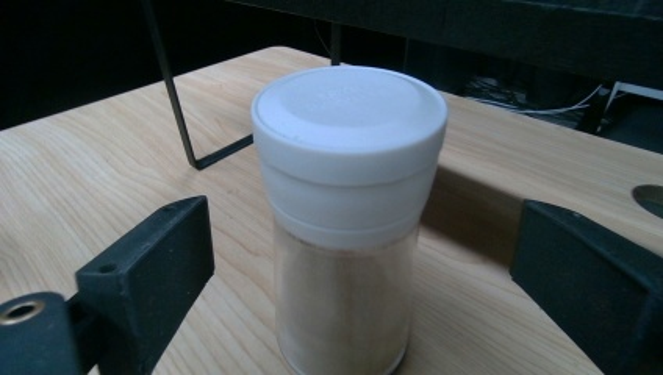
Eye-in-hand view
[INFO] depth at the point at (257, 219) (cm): 27
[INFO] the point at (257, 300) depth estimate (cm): 22
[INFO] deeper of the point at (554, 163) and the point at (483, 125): point at (483, 125)
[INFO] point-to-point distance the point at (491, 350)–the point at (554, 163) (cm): 22
